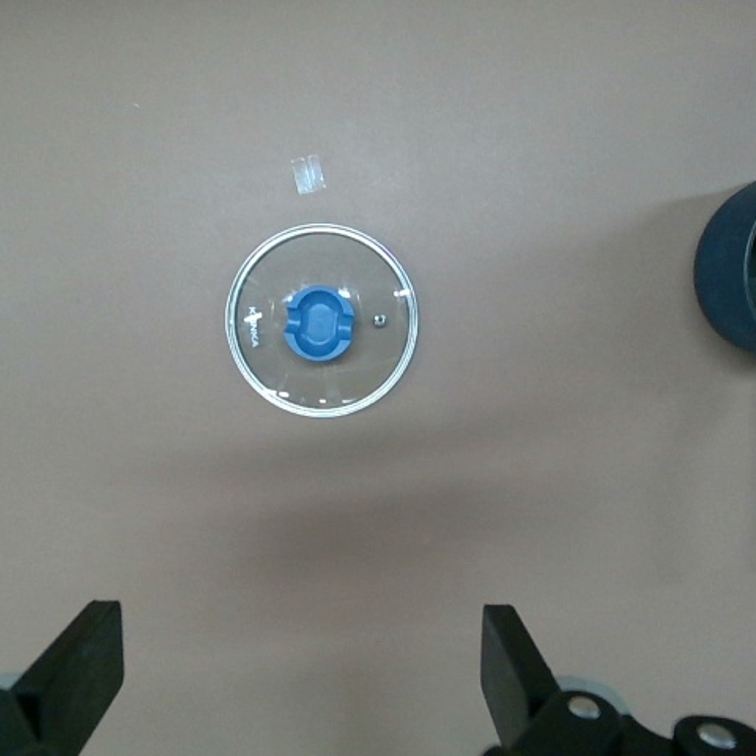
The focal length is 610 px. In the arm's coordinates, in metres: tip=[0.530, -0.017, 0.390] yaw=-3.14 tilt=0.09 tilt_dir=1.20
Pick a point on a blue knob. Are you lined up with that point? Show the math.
Blue knob: pixel (318, 326)
Where the gripper would land: (346, 380)
Error right in the image ≈ -0.020 m
Error up in the image ≈ 0.052 m
Image right, in the arm's axes = (cos(yaw), sin(yaw)) = (cos(-3.14), sin(-3.14)) = (-1.000, -0.002)
Image up, in the arm's axes = (-sin(yaw), cos(yaw)) = (0.002, -1.000)
Move = error right * image right + error up * image up = -0.020 * (-1.000, -0.002) + 0.052 * (0.002, -1.000) = (0.020, -0.052) m
Target = tip + move = (0.530, -0.017) + (0.020, -0.052) = (0.550, -0.069) m
Length of the move = sqrt(0.020^2 + (-0.052)^2) = 0.056 m
Lined up (within 0.02 m)? 0.056 >= 0.02, so no
